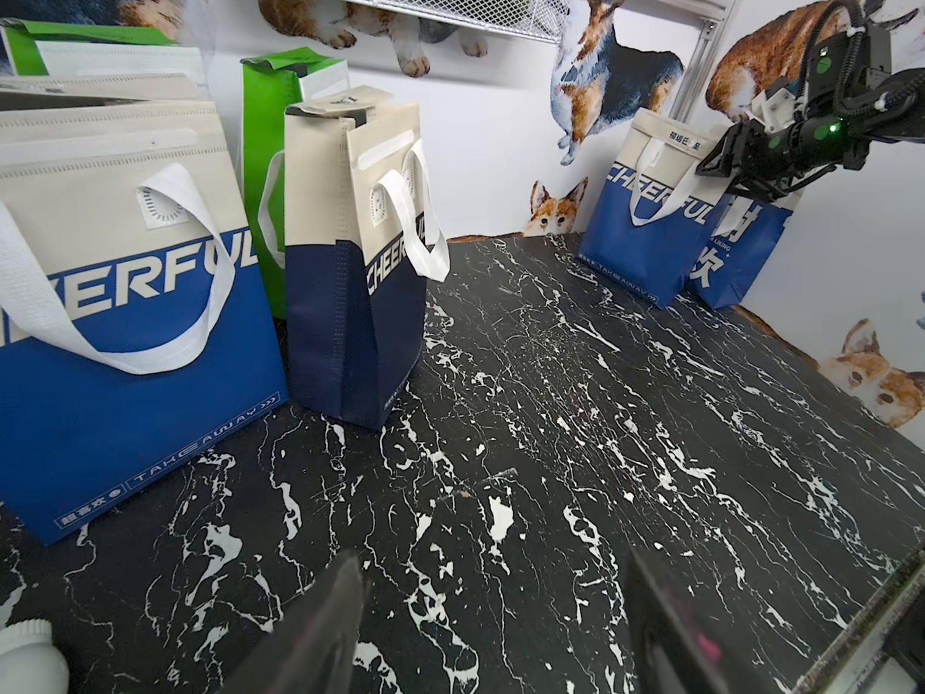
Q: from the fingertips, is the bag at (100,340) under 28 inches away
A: Yes
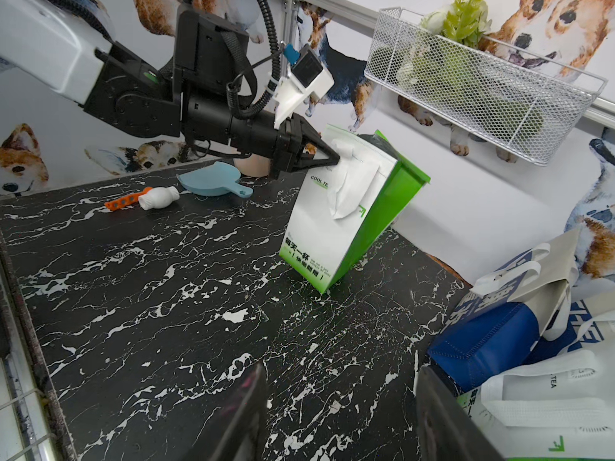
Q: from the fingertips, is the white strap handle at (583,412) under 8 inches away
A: No
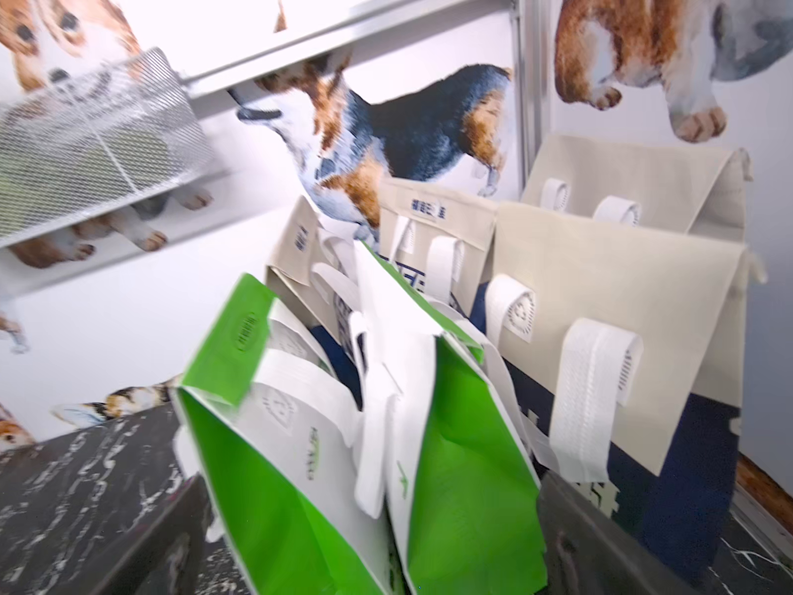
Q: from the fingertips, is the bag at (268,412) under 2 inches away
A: No
